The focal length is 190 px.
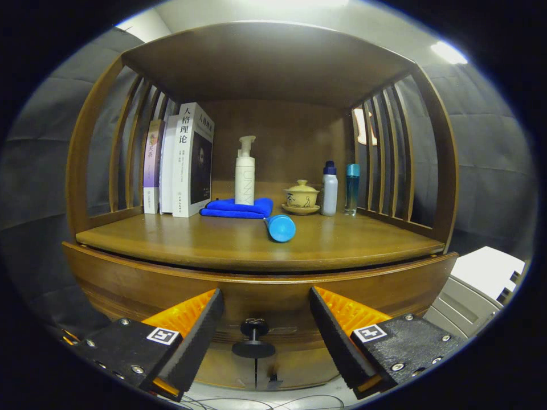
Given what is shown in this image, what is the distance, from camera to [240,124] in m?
0.479

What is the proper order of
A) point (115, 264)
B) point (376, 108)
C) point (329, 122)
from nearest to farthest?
1. point (115, 264)
2. point (376, 108)
3. point (329, 122)

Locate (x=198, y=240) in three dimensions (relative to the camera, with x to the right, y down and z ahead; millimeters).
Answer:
(-92, 49, 210)

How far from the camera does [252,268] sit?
0.529ft

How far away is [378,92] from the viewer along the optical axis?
0.324m

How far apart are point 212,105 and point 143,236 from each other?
1.531 ft

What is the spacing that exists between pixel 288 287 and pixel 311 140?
18.65 inches

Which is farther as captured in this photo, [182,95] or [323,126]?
[323,126]

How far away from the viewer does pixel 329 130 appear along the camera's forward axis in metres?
0.501

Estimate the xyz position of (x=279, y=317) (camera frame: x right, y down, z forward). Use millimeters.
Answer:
(7, 119, 144)

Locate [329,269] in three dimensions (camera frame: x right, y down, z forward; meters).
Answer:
(0.055, 0.072, 0.167)

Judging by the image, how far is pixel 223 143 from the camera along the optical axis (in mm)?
482

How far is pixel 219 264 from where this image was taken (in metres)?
0.159

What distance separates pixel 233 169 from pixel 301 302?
0.431 meters

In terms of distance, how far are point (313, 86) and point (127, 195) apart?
514mm

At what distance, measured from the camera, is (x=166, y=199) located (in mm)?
334

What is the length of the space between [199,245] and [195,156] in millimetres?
241

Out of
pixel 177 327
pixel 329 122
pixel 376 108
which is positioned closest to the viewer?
pixel 177 327

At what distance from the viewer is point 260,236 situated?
24.3 centimetres

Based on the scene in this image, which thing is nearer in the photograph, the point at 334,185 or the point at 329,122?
the point at 334,185

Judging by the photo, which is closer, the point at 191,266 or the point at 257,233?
the point at 191,266

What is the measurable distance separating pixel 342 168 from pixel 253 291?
0.487 metres

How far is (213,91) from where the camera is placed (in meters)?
0.398
